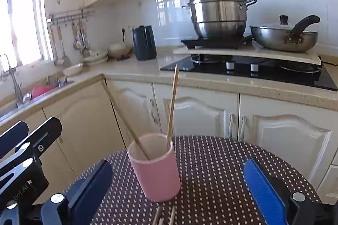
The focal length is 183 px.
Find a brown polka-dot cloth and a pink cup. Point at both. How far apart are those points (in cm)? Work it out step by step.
Brown polka-dot cloth: at (221, 194), depth ≈ 32.2 cm
Pink cup: at (155, 168), depth ≈ 28.5 cm
Difference across the image ≈ 14.1 cm
Depth difference = 32.2 − 28.5 = 3.7 cm
Total distance = √(difference across the image² + depth difference²) = √(14.1² + 3.7²) = 14.6 cm
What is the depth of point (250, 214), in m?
0.270
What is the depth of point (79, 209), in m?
0.066
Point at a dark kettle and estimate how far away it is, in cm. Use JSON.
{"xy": [144, 42], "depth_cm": 110.6}
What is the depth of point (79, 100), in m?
0.936
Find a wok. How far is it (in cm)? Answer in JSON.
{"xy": [285, 37], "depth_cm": 55.0}
